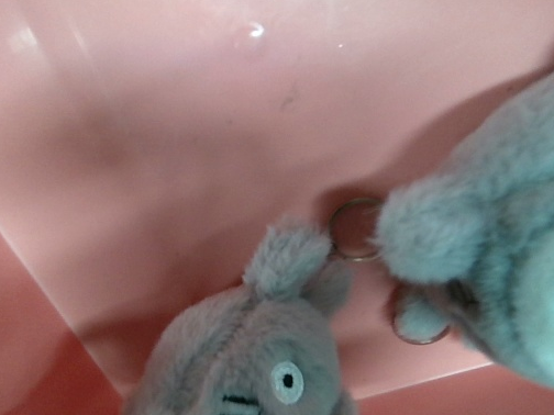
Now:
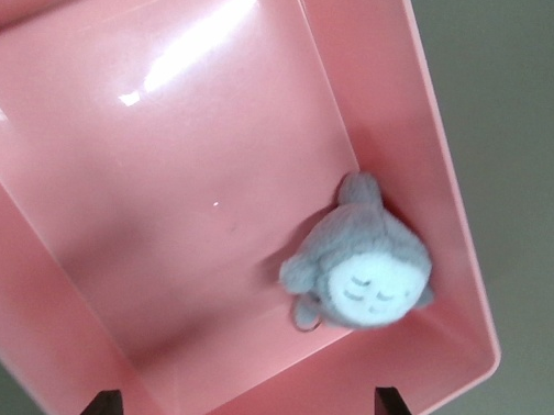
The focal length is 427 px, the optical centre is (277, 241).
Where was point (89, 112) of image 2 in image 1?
out of view
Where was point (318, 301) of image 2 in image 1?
[470, 306]
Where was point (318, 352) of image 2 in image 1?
[428, 385]
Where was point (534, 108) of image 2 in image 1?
out of view
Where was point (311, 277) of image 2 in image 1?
[471, 244]
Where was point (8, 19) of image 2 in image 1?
out of view
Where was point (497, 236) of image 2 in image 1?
out of view
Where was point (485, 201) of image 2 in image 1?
out of view
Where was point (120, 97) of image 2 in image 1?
out of view
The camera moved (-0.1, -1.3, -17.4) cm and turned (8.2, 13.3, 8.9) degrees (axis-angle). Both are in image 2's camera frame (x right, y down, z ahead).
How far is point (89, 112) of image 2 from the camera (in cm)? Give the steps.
In image 1: out of view, so can't triangulate
Depth: about 25.8 cm
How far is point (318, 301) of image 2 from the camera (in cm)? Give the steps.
In image 1: (470, 306)
Lens distortion: small
Without the rotation = (470, 306) rotated by (-8.2, -13.3, -8.9) degrees = (376, 341)
Disparity in x = 376 - 318 = 58 px
Pixels from centre = 376 - 277 = 99 px
Depth = (focal length * move right - pixels from centre * move ahead) / disparity = (427 * (-0.1) - 99 * (-17.4)) / 58 = (-42.7 - (-1722.6)) / 58 = 1679.9 / 58 = 29.0 cm
